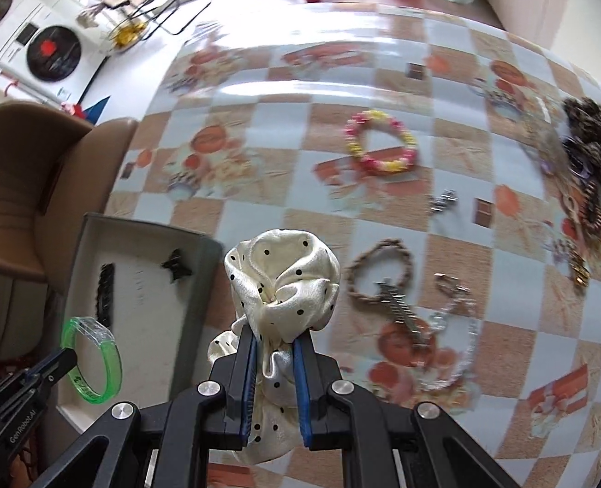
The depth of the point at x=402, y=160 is 24 centimetres.
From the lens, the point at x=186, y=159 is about 31 centimetres away.
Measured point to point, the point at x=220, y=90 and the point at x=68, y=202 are 55 centimetres apart.
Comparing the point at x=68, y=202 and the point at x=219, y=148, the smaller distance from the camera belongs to the point at x=219, y=148.
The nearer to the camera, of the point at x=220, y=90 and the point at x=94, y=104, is the point at x=220, y=90.
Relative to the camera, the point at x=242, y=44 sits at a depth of 34 centimetres.
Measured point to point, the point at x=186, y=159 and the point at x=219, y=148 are 5 centimetres apart.
